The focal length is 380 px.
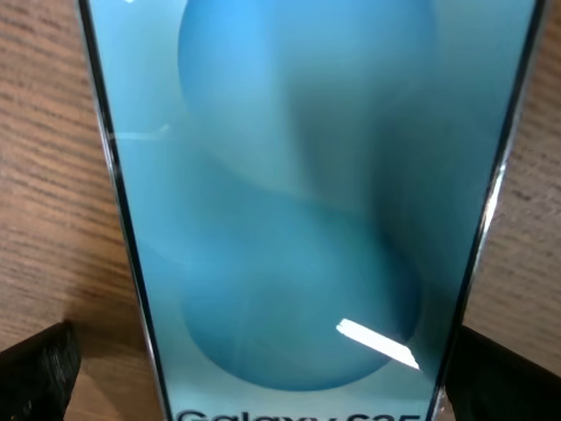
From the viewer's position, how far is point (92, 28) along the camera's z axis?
60 mm

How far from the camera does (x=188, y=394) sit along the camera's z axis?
0.313 ft

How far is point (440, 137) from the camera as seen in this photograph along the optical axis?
0.069 m

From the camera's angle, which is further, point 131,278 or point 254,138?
point 131,278

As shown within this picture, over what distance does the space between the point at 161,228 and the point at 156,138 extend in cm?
1.8

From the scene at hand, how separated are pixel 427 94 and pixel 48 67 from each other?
68 mm

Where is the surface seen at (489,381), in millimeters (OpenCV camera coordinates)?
(43, 35, 79)

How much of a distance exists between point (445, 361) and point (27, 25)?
113 mm

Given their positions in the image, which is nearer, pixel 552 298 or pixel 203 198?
pixel 203 198

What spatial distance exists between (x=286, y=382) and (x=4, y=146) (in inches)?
3.22

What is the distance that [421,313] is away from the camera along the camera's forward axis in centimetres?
8.5

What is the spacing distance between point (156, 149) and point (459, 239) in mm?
63

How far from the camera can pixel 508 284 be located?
0.299ft

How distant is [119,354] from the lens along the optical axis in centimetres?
9.9

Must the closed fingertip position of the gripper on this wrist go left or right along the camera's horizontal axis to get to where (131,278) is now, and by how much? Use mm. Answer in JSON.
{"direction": "left", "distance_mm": 31}

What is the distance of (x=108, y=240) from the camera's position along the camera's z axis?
8.3 cm

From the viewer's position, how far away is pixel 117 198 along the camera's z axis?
79 millimetres

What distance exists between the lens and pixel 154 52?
2.41 inches

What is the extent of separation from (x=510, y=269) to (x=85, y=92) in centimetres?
9.9

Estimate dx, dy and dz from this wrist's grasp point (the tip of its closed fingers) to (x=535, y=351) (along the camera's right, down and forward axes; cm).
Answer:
(7.2, 0.3, 0.6)

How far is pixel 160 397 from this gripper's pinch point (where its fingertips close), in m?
0.032

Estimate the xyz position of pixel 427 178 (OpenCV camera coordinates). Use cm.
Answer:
(2.8, -0.6, 7.2)

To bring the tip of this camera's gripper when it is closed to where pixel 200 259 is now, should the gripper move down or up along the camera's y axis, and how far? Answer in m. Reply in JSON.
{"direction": "up", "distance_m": 0.024}

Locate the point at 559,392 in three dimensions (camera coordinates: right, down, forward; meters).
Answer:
(0.046, 0.030, 0.063)
